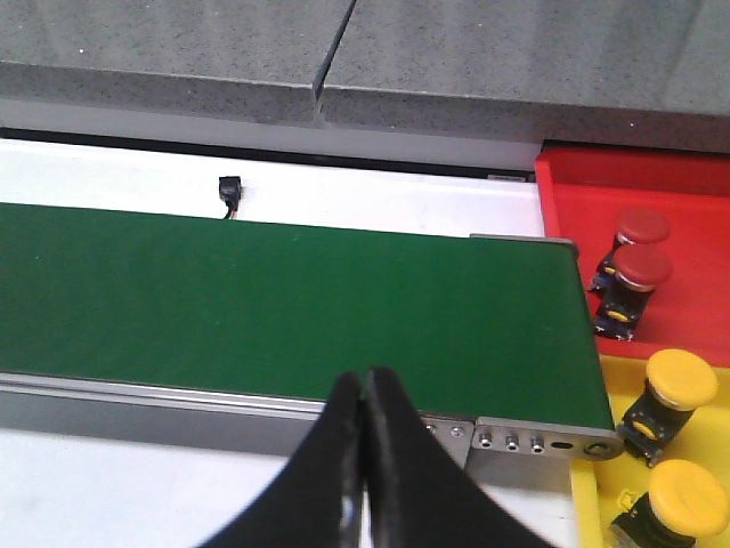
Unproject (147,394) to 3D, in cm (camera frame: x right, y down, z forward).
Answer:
(-12.5, 7.8, 33.0)

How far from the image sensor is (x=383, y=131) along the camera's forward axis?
22.23 inches

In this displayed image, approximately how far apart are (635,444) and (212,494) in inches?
10.50

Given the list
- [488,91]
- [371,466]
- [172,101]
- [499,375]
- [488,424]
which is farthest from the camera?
[172,101]

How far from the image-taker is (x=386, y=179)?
58.1 centimetres

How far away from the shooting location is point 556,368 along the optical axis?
33.7cm

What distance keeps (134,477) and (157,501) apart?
25 millimetres

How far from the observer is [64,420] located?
0.365 meters

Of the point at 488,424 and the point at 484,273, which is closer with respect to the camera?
the point at 488,424

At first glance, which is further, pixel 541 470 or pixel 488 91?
pixel 488 91

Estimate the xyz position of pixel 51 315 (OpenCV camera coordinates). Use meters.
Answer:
(-0.199, 0.035, 0.365)

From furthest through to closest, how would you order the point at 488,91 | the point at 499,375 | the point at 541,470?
the point at 488,91
the point at 541,470
the point at 499,375

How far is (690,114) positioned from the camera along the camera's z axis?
0.499 m

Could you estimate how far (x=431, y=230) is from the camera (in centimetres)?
52.6

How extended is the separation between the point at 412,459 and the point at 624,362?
35.8 centimetres

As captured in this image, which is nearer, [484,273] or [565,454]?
[565,454]

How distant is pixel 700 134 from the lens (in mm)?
510

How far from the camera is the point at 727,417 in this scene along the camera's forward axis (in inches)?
15.31

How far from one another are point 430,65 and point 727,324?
0.346 meters

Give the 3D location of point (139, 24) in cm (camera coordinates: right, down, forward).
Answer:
(-24.1, -25.6, 61.5)

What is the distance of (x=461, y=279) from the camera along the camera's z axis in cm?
38.7

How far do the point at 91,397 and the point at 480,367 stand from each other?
0.232 metres

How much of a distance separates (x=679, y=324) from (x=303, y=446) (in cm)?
44.7
